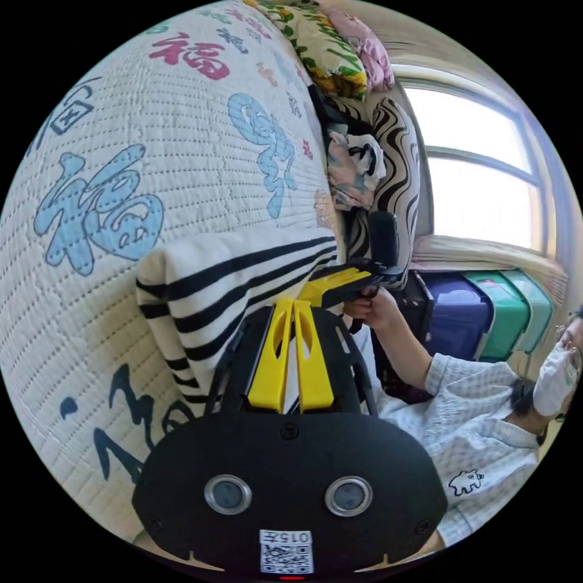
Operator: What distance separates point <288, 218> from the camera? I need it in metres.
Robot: 0.243 m
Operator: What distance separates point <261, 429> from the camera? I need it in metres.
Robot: 0.046 m
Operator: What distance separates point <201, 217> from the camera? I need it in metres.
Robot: 0.121 m
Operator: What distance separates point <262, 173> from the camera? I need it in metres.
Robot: 0.180 m
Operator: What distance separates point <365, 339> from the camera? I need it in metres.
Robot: 0.483 m
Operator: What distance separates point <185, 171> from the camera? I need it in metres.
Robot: 0.096 m
